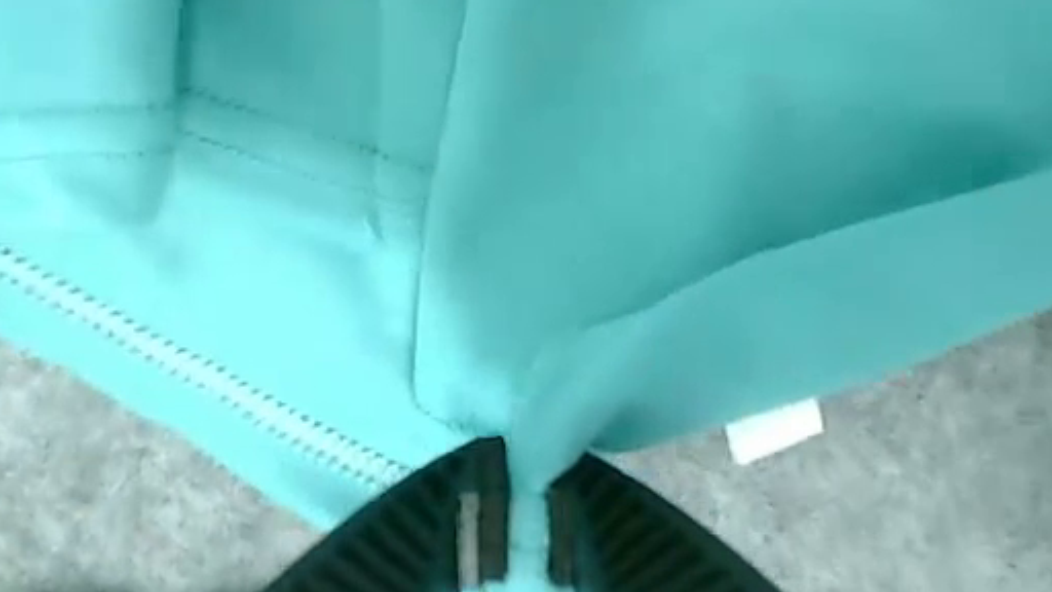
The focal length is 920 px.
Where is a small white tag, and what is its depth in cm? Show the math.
Position in the image: (773, 430)
Opposite edges: (728, 447), (820, 416)
Span in the image = √((820 - 728)² + (447 - 416)²) = 97 px
True span ≈ 1.8 cm
Depth = focal length × true span / span in the image = 920 × 1.8 / 97 = 17.1 cm
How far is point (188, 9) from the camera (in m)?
0.14
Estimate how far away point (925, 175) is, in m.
0.14
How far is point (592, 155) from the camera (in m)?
0.14
